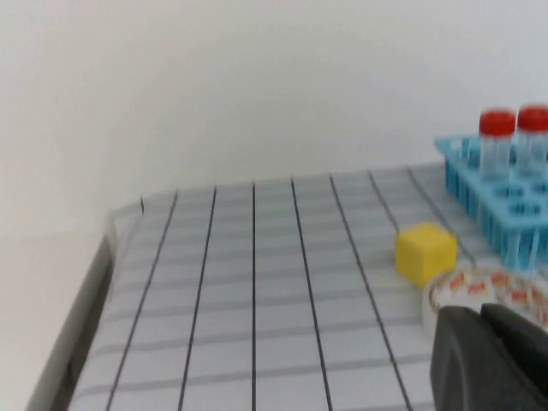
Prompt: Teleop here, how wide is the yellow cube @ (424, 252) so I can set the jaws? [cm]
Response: 5.7 cm

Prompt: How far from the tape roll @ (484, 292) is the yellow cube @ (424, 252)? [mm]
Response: 61 mm

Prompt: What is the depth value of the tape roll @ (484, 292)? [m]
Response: 0.432 m

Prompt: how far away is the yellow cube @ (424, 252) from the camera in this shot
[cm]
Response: 42.7 cm

